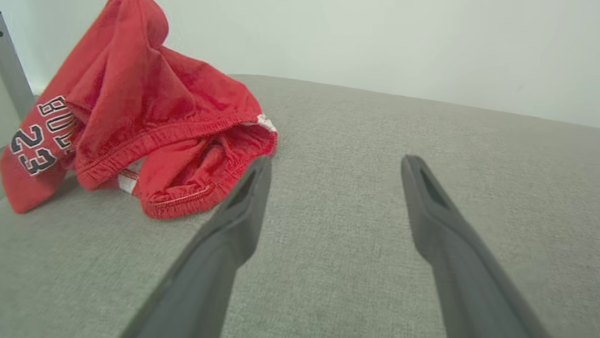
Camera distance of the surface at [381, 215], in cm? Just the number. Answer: 25.9
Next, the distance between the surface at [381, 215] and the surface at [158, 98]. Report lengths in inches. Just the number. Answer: 8.1
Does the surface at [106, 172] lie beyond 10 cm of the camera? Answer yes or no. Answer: yes
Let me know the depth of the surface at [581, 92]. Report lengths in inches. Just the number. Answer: 22.0
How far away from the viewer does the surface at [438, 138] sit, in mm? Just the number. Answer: 355
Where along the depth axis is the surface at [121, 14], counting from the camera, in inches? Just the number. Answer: 8.8
